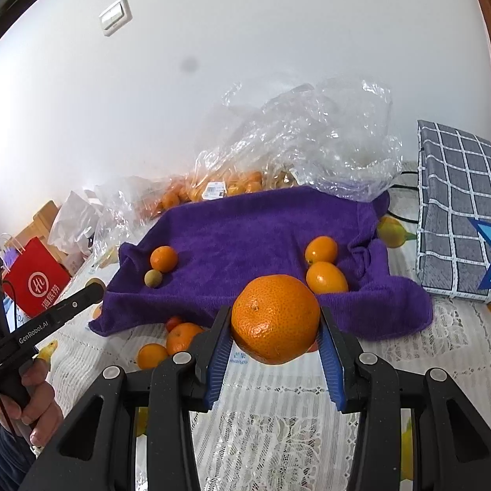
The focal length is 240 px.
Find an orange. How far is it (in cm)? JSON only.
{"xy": [275, 314], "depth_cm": 9.6}
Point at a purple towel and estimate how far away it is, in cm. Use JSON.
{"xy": [230, 241], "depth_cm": 33.7}
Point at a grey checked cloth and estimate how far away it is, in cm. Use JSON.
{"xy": [467, 178], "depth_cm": 25.0}
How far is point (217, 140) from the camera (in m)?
0.465
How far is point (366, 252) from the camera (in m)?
0.239
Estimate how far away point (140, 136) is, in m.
0.495
